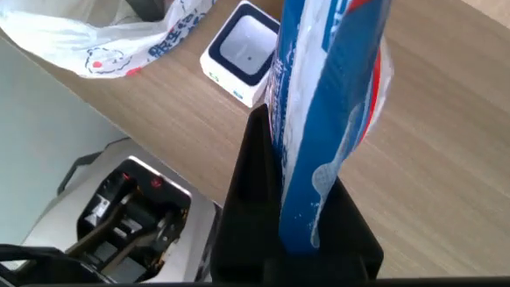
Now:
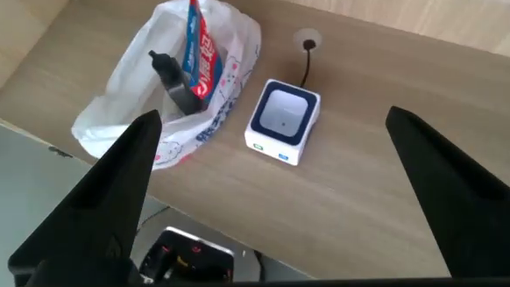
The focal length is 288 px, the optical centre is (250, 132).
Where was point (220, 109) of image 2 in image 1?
[182, 22]
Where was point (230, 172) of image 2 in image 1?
[181, 98]
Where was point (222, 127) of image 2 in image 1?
[182, 45]
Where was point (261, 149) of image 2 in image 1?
[217, 81]
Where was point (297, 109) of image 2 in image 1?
[266, 44]
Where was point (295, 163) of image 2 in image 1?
[250, 105]
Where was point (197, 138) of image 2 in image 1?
[149, 51]
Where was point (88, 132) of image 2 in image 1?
[11, 16]
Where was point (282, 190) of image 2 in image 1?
[231, 129]
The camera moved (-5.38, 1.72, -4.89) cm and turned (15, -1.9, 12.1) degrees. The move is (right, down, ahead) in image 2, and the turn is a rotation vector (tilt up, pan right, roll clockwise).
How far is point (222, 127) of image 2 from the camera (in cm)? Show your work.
Match in image 1: (182, 45)
Lens distortion: small
Without the rotation = (182, 45) rotated by (-15, 1.9, -12.1) degrees = (186, 137)
Disparity in x = 186 - 222 = -36 px
Pixels from centre = 186 - 250 = -64 px
Depth = (focal length * move right - pixels from centre * move ahead) / disparity = (288 * (-5.38) - (-64) * (-4.89)) / (-36) = (-1549.44 - 312.96) / (-36) = -1862.4 / (-36) = 51.7 cm
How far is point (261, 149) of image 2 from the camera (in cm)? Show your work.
Match in image 1: (217, 81)
Lens distortion: small
Without the rotation = (217, 81) rotated by (-15, 1.9, -12.1) degrees = (225, 163)
Disparity in x = 225 - 261 = -36 px
Pixels from centre = 225 - 250 = -25 px
Depth = (focal length * move right - pixels from centre * move ahead) / disparity = (288 * (-5.38) - (-25) * (-4.89)) / (-36) = (-1549.44 - 122.25) / (-36) = -1671.69 / (-36) = 46.4 cm
